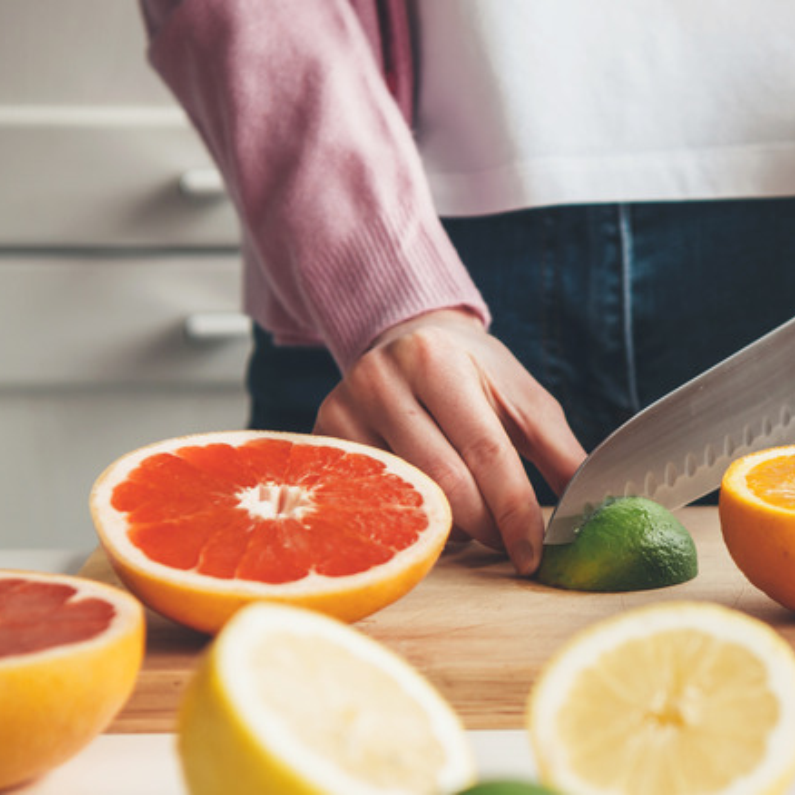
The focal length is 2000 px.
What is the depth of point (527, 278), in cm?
86.3
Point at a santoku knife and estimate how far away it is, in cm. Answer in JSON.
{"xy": [745, 400], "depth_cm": 77.5}
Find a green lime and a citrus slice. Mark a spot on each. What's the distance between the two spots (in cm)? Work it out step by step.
Green lime: at (623, 550), depth ≈ 71.0 cm
Citrus slice: at (265, 525), depth ≈ 66.4 cm
Difference in the image plane ≈ 11.9 cm
Depth difference = 71.0 − 66.4 = 4.6 cm
Straight-line distance = √(difference in the image plane² + depth difference²) = √(11.9² + 4.6²) = 12.8 cm
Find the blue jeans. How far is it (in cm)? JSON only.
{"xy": [696, 316], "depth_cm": 86.9}
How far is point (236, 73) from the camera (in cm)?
81.3
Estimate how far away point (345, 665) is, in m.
0.524
